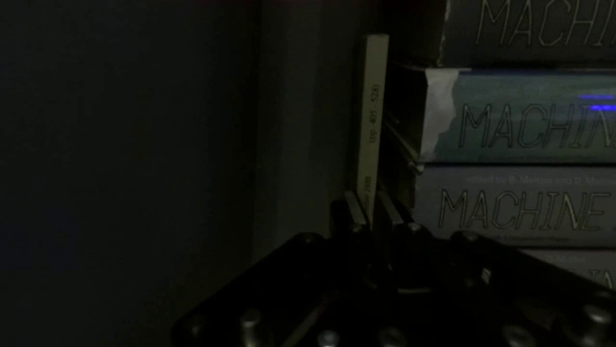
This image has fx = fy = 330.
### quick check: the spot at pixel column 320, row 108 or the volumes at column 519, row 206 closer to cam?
It's the volumes at column 519, row 206.

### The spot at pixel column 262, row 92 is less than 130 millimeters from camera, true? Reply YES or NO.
NO

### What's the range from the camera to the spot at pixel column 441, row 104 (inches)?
Somewhere near 5.6 inches.

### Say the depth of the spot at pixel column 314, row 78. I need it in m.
I'd estimate 0.302 meters.

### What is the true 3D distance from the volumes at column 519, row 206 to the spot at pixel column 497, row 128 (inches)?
Just about 1.6 inches.

